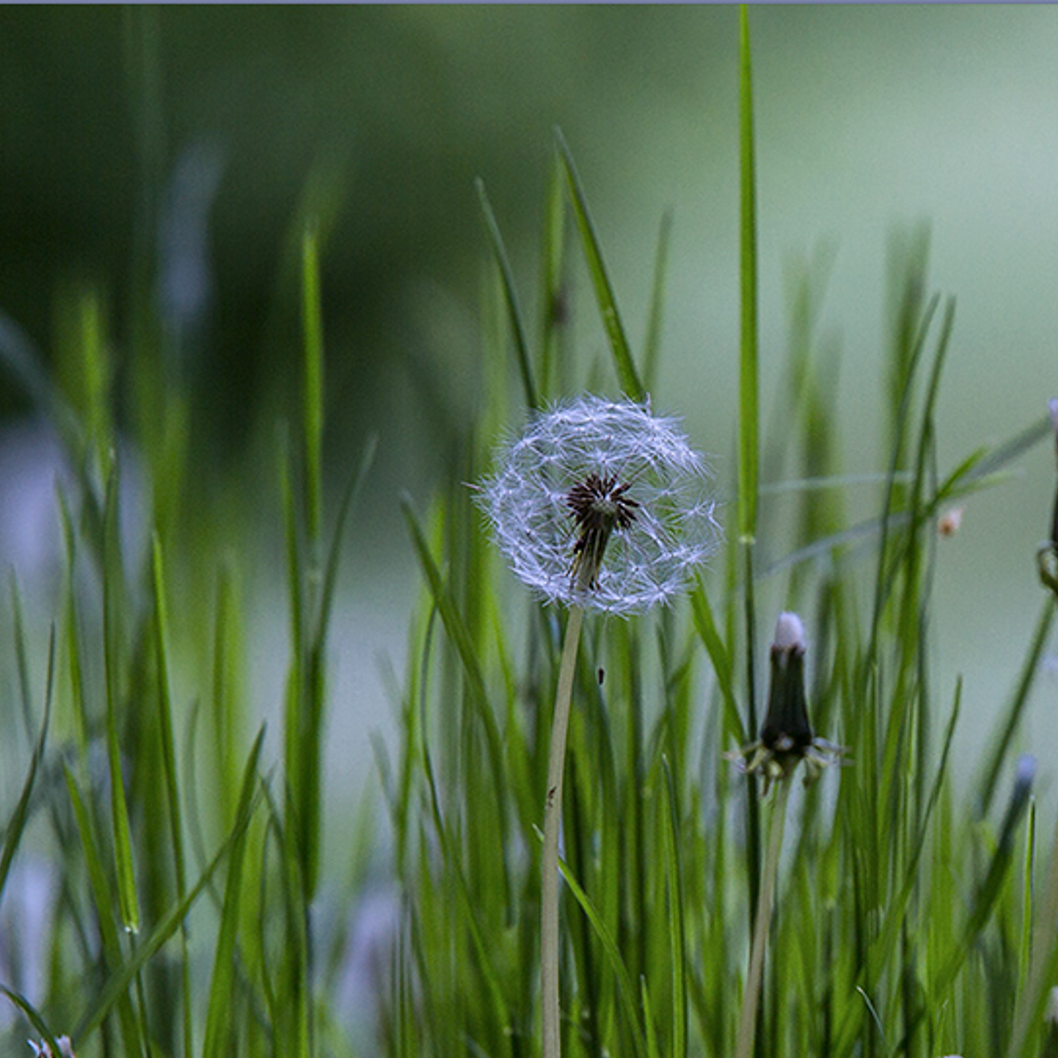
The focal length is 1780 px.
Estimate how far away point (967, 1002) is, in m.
0.352
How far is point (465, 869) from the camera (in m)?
0.368
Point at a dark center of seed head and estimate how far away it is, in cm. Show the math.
Location: (598, 520)
Endpoints: (582, 586), (608, 475)
Size in the image = √((608 - 582)² + (586 - 475)²) = 114 px
True size ≈ 2.0 cm
Distance = focal length · true size / size in the image = 1780 · 2.0 / 114 = 31.2 cm
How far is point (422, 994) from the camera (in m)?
0.366
